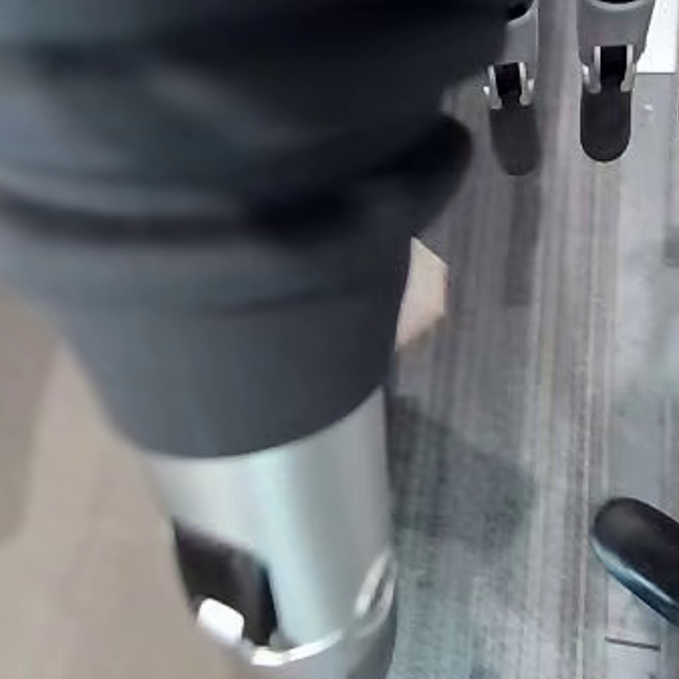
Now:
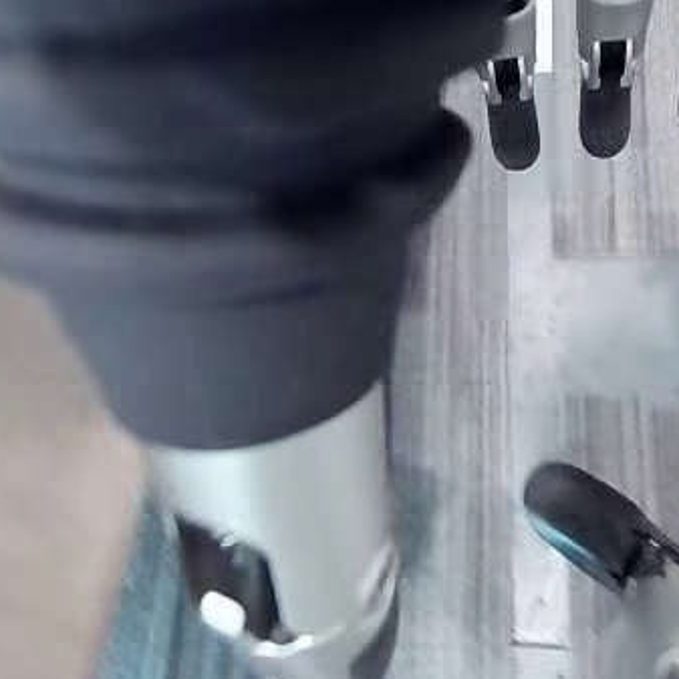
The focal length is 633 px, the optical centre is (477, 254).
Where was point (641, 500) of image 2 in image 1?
out of view
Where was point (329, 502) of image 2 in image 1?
moved
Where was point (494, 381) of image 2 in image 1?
[603, 381]
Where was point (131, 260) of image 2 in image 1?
on the gripper
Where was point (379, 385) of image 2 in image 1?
on the gripper
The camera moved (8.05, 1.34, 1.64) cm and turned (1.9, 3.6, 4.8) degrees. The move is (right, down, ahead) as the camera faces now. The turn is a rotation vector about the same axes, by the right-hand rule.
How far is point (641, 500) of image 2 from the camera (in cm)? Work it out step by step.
Match in image 1: out of view, so can't triangulate
Depth ≈ 57.4 cm
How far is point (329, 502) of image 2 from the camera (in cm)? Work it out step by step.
Match in image 1: it moved, so can't triangulate
Depth ≈ 16.1 cm
